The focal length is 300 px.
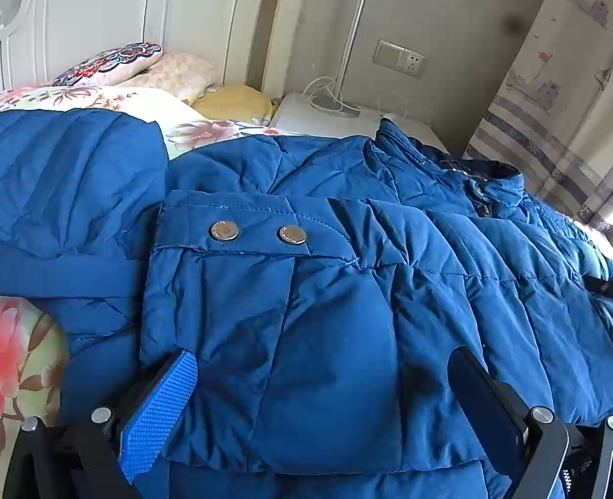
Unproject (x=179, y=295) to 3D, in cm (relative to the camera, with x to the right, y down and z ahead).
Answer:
(-5.1, 1.8, 11.1)

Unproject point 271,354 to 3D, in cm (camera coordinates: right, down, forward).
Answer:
(-1.3, 3.8, 10.4)

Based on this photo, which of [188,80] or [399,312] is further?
[188,80]

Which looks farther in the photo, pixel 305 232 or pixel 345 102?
pixel 345 102

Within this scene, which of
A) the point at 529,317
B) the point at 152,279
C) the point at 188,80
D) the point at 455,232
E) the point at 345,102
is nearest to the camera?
the point at 152,279

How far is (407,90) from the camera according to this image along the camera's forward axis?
85.8 centimetres

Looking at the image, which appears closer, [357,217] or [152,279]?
[152,279]

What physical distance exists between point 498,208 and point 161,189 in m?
0.279

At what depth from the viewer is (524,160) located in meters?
0.621

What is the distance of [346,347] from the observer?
0.108m

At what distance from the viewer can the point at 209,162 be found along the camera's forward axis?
208 millimetres

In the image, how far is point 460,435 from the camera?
3.55 inches

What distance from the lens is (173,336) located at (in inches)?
4.02

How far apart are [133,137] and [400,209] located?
0.556 feet

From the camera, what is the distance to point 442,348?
0.113 metres

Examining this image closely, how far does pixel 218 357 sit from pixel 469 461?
0.111m

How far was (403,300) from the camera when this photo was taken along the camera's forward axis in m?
0.128

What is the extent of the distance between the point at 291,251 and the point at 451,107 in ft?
3.389

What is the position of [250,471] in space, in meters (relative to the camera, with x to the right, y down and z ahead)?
(-0.021, 0.076, 0.082)

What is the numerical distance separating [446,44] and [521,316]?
0.978m

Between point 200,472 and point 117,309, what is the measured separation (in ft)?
0.237

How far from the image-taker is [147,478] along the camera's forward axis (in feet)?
0.238

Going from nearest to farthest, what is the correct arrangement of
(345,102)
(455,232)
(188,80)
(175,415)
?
(175,415) < (455,232) < (188,80) < (345,102)
